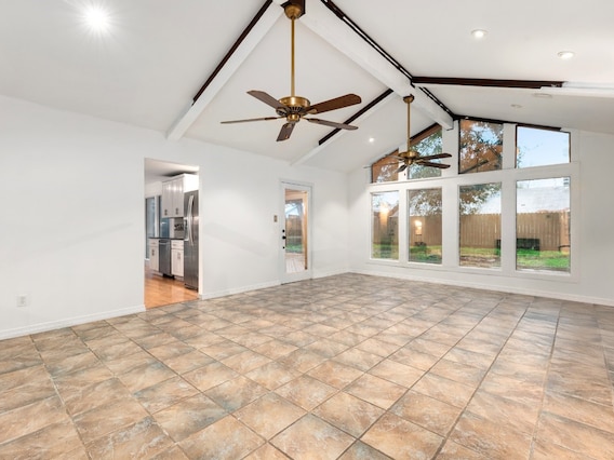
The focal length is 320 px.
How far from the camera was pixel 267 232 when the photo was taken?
6312mm

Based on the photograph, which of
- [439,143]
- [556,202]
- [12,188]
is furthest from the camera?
[439,143]

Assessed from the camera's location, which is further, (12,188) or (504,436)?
(12,188)

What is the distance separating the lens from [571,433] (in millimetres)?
2029

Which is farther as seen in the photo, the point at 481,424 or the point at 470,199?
the point at 470,199

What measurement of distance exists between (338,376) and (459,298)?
12.1ft

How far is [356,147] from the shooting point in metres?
7.02

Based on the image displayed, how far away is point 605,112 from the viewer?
4.31 meters

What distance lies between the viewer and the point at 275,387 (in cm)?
246

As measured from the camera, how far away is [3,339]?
3.30 m

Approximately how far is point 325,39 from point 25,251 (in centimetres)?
415

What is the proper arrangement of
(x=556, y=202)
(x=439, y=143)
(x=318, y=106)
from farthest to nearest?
(x=439, y=143), (x=556, y=202), (x=318, y=106)

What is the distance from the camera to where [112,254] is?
4186 millimetres

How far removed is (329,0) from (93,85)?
2741mm

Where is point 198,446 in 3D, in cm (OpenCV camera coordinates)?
(-62, 124, 179)

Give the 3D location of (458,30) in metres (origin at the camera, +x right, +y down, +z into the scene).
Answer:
(1.43, -1.88, 3.08)

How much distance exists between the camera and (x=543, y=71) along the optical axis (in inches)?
140

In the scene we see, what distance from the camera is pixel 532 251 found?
5.92m

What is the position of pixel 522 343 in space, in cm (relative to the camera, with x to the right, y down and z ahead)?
(228, 121, 349)

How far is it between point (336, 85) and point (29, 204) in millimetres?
4186

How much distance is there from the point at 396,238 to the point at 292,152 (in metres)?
3.23

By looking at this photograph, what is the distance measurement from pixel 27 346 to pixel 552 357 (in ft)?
17.2

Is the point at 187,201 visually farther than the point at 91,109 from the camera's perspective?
Yes
